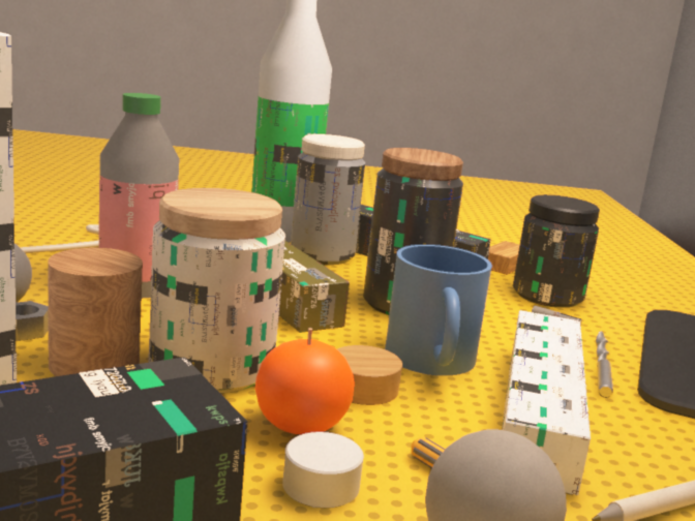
Let me know how far beyond the surface at (66, 510) the jar at (556, 250) sits along the viewing direction. Give it in meters. Digits only.
Answer:
0.41
The cylinder at (323, 469): more than 0.24 m from the lens or not?
Answer:
yes
So which is further, the surface at (257, 134) or the surface at (476, 198)?
Answer:
surface at (476, 198)
